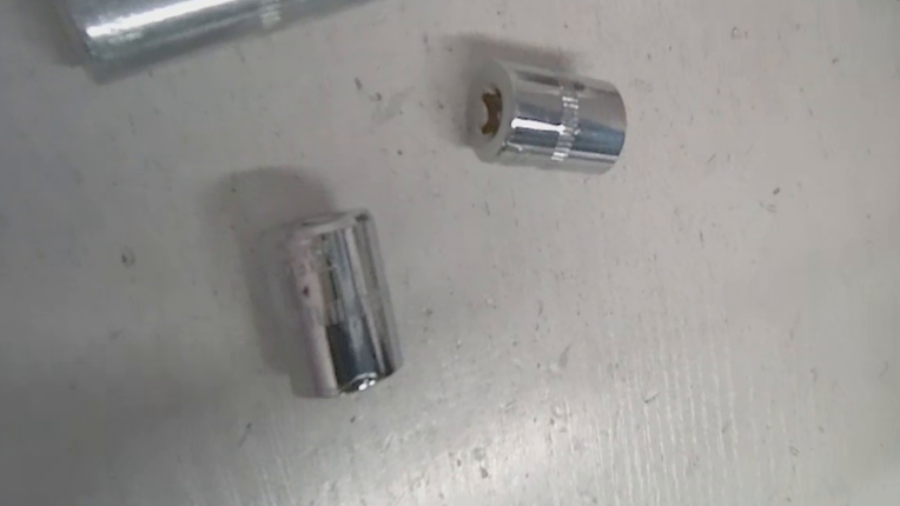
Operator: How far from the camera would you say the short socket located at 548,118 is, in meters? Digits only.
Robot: 0.142
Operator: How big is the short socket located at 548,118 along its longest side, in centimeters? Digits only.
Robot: 3.0
